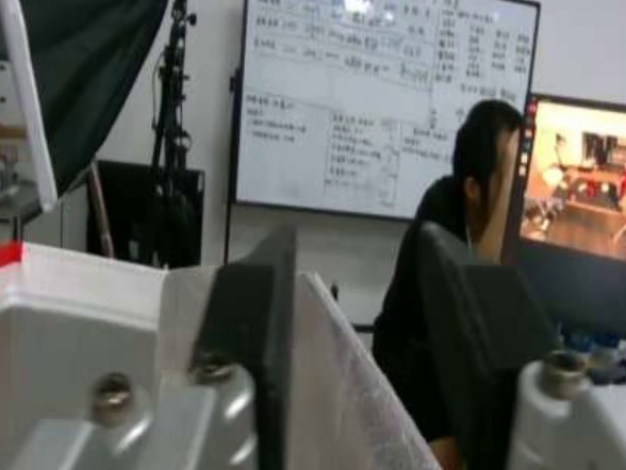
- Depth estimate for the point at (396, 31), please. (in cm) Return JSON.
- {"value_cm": 253.4}
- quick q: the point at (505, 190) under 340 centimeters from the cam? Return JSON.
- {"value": true}
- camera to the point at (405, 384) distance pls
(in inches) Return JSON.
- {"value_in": 64.7}
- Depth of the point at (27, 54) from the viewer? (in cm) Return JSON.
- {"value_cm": 104.6}
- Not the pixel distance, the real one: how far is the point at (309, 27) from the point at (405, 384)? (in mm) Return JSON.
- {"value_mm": 1400}
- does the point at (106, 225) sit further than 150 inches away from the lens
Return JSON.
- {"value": false}
